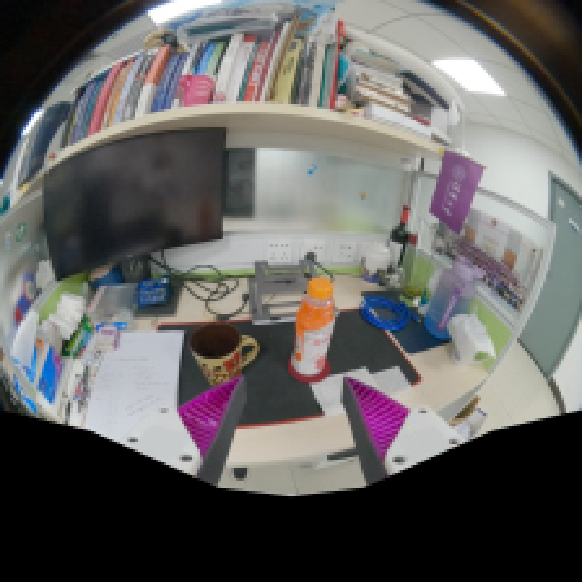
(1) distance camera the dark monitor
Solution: 41.8 cm
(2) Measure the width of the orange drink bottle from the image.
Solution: 5.4 cm
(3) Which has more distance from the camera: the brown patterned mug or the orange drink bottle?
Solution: The brown patterned mug
